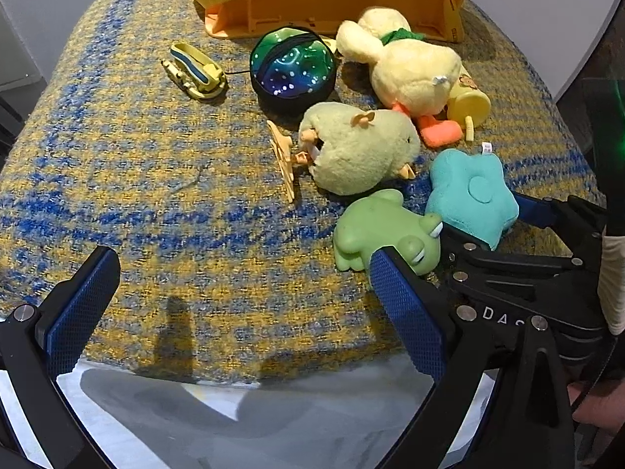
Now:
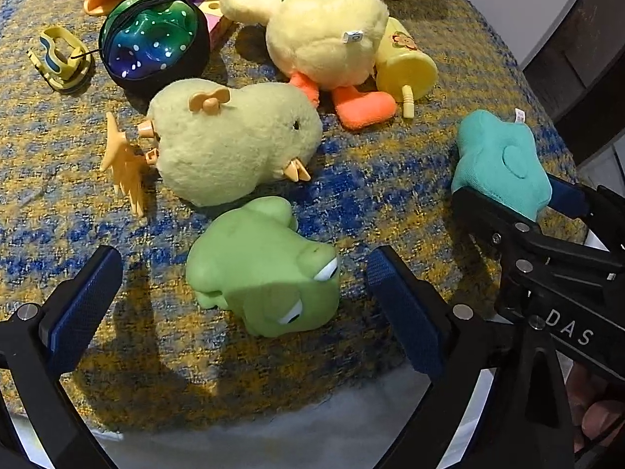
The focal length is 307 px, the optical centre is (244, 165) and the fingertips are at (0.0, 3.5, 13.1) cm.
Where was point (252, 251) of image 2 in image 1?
[388, 219]
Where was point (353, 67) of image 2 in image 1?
[436, 102]
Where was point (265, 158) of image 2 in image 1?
[391, 161]
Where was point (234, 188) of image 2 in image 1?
[370, 181]
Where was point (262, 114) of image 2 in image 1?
[390, 131]
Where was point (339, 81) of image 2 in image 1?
[424, 111]
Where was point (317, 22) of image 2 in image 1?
[416, 68]
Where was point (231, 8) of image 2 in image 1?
[349, 49]
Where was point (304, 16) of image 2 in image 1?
[406, 62]
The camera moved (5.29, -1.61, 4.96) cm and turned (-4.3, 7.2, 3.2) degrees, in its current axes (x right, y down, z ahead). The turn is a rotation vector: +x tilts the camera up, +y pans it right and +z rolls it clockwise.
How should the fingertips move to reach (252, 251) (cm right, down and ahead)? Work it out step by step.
Same point in image 1: (388, 219)
Lens distortion: too large to triangulate
Estimated depth: about 9.9 cm
Right of the camera = (x - centre x) * depth / focal length = (252 - 244) * 9.9 / 307 = 0.3 cm
Down from the camera = (y - centre y) * depth / focal length = (251 - 165) * 9.9 / 307 = 2.8 cm
From the fingertips = (right, down, depth) - fingertips = (0.3, 2.8, 9.9) - (0.0, 3.5, 13.1) = (0.3, -0.7, -3.2) cm
Between the fingers? maybe
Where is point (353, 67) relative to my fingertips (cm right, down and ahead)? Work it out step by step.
Same point in image 1: (436, 102)
Lens distortion: too large to triangulate
Estimated depth: about 14.0 cm
Right of the camera: about 5.4 cm
Down from the camera: about -4.8 cm
From the fingertips = (right, down, depth) - fingertips = (5.4, -4.8, 14.0) - (0.0, 3.5, 13.1) = (5.4, -8.3, 0.9) cm
Between the fingers? no
